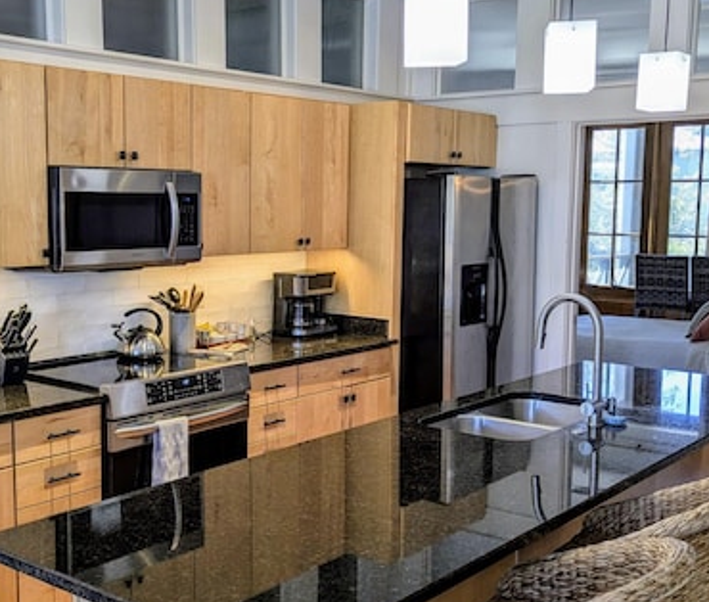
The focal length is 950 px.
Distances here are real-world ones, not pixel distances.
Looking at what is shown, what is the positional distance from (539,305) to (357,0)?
6.94 feet

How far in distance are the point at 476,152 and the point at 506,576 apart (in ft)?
12.4

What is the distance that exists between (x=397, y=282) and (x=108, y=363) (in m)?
1.69

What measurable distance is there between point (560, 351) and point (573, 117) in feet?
4.50

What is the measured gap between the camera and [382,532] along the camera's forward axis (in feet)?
6.60

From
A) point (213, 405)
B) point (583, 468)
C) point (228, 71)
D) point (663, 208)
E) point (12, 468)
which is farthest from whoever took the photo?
point (663, 208)

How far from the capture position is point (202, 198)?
14.2 feet

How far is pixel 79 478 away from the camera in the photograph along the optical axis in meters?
3.44

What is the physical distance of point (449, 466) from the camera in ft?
8.29

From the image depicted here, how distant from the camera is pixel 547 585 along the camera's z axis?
2178mm

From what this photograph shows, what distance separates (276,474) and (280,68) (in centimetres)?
322

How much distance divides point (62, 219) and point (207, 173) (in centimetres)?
89

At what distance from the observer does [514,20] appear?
231 inches

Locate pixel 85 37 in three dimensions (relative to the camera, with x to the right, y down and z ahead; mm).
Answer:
(-1170, -1145, 4071)

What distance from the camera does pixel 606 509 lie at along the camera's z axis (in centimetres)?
267

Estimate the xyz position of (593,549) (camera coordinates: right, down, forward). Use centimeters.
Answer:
(52, 55, 214)

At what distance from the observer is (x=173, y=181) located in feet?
13.3

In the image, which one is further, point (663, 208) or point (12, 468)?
point (663, 208)

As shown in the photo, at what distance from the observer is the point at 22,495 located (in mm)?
3223

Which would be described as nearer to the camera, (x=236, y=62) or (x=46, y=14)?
(x=46, y=14)

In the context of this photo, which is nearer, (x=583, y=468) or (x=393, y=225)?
(x=583, y=468)

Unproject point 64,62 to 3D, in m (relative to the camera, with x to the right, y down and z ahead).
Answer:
(-1.25, -1.02, 4.01)

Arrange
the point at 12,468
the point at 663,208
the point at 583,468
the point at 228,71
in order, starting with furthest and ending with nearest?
the point at 663,208
the point at 228,71
the point at 12,468
the point at 583,468
